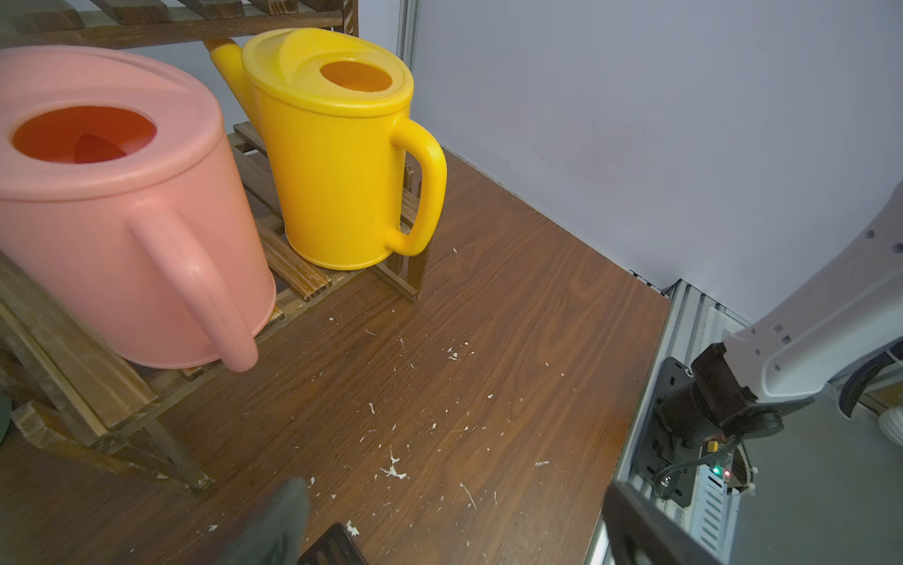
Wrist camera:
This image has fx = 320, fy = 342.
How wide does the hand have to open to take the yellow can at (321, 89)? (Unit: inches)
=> 3.9 in.
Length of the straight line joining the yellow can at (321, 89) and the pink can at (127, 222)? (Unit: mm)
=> 114 mm.
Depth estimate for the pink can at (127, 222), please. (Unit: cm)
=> 11.9 cm.
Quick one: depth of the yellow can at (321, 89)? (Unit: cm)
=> 17.8 cm.
